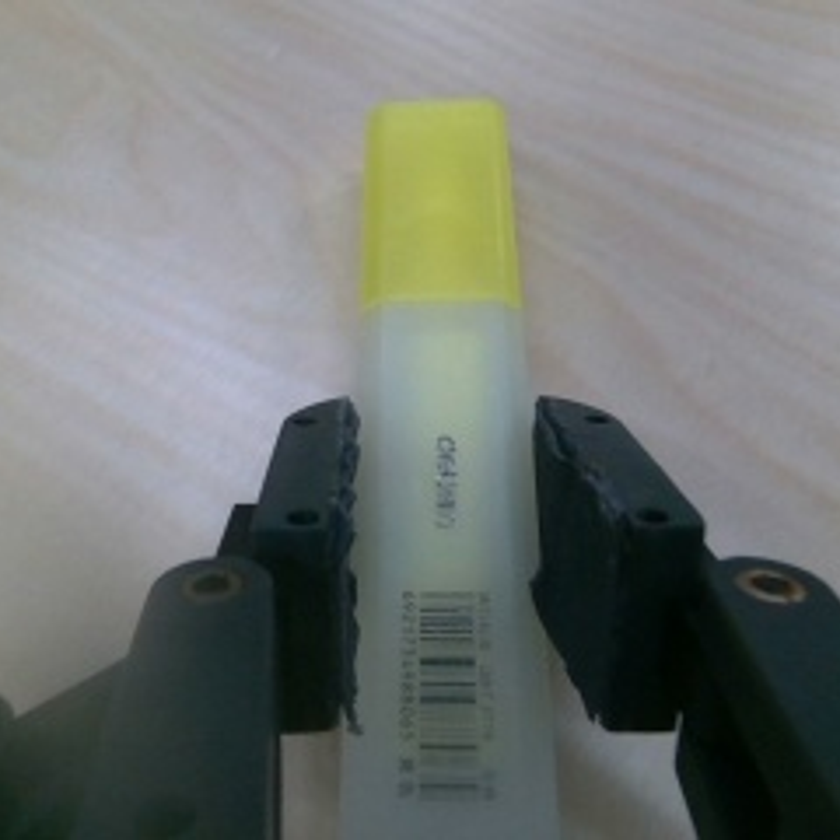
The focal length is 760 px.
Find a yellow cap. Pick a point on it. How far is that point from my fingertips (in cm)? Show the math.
Where the fingertips would meet: at (436, 463), depth ≈ 11.2 cm
Yellow cap: at (435, 190), depth ≈ 11.8 cm
Ahead = object depth - fingertip depth = 11.8 - 11.2 = 0.6 cm
Right of the fingertips ≈ 0.0 cm
Down from the fingertips ≈ -4.2 cm
Total distance = √(ahead² + right² + down²) = √(0.6² + 0.0² + (-4.2)²) = 4.2 cm
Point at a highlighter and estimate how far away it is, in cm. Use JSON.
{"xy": [446, 743], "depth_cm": 7.9}
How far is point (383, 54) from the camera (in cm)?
15.4
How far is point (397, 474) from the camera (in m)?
0.092
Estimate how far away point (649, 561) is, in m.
0.071
